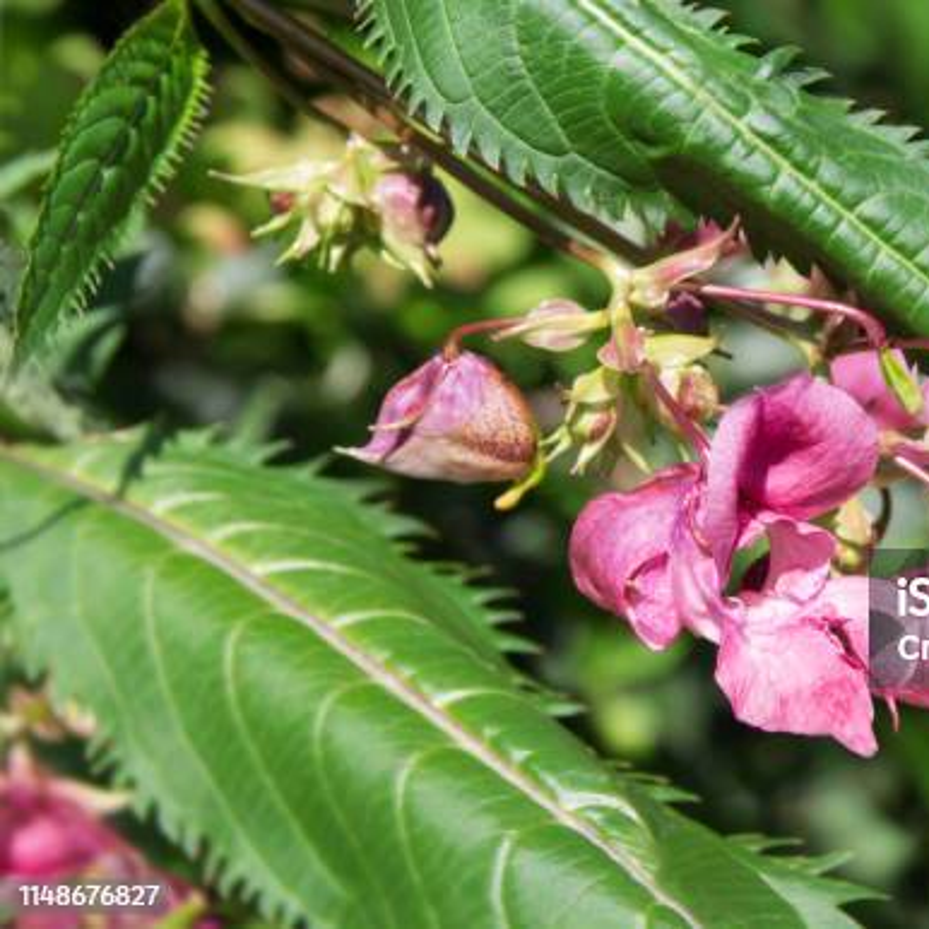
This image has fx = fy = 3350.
<question>Is the pink flower at column 728, row 516 more than 3 in in width?
A: No
B: Yes</question>
<answer>A</answer>
<question>Q: distance between the pink flower at column 728, row 516 and the flower cluster at column 783, row 509?</question>
<answer>0.4 in</answer>
<question>From this vantage point, how far off is the pink flower at column 728, row 516?
A: 7.0 in
B: 25.9 in
C: 13.5 in</question>
<answer>C</answer>
<question>Guess how far the reddish stem at column 800, row 302 is from the lens.
A: 13.9 in
B: 3.1 in
C: 1.4 in
D: 6.5 in</question>
<answer>A</answer>
